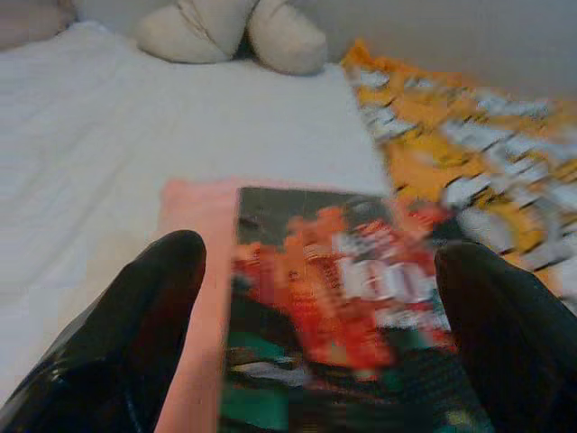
<question>What distance separates the surface at (410, 393) from the surface at (91, 311)? Round it.</question>
<answer>~13 centimetres</answer>
<question>Between the surface at (228, 154) and the surface at (279, 74), how far is it? Round it.</question>
<answer>~41 centimetres</answer>
<question>How far is the surface at (105, 223) located from the surface at (357, 103)? Round it.</question>
<answer>~58 centimetres</answer>
